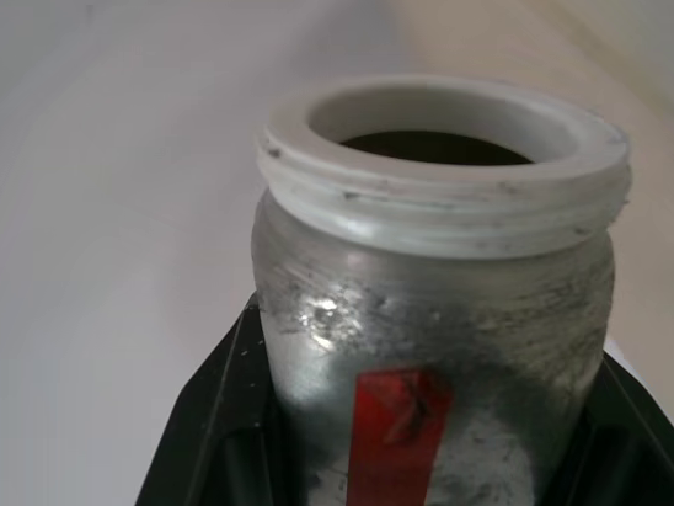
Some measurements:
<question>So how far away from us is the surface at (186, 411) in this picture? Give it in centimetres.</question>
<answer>6.2 centimetres.</answer>
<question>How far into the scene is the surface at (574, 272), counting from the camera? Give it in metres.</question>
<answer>0.055 metres.</answer>
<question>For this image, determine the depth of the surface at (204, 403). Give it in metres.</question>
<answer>0.062 metres.</answer>
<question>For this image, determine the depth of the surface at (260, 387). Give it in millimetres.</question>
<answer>64 millimetres.</answer>
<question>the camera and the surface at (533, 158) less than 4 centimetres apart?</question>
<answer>No.</answer>
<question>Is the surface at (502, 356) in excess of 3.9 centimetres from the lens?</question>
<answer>Yes.</answer>
